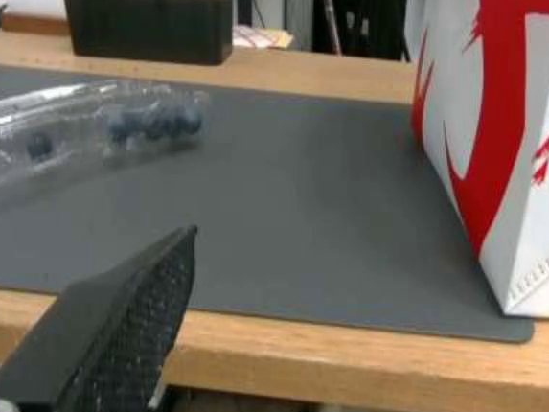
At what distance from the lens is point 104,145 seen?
45.9 cm

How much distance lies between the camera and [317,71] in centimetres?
73.7

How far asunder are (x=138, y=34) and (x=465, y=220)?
57.4 cm

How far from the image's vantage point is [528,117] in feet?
0.732

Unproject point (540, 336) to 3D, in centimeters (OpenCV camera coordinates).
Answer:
(15.1, 5.6, 24.3)

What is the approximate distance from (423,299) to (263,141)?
0.252 metres

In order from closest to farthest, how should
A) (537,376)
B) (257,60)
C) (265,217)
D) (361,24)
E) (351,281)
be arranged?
(537,376) < (351,281) < (265,217) < (257,60) < (361,24)

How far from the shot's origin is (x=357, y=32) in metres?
2.672

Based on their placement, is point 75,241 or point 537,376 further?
point 75,241

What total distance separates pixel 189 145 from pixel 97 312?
39.5 centimetres

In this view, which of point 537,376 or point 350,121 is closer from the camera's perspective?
point 537,376

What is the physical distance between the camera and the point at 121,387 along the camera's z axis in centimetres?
8.7

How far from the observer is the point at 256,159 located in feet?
1.473

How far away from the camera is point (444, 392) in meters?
0.225

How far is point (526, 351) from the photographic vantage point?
9.22 inches

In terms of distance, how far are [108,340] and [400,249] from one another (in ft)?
0.869

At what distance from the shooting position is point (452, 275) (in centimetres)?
29.4

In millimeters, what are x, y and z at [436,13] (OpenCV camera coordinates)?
(130, -116, 360)

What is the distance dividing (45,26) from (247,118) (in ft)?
1.699

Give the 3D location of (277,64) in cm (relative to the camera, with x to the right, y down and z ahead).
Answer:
(0.7, -17.0, 76.3)

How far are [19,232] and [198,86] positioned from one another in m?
0.332

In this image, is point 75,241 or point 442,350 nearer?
point 442,350

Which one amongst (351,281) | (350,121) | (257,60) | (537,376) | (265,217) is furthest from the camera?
(257,60)
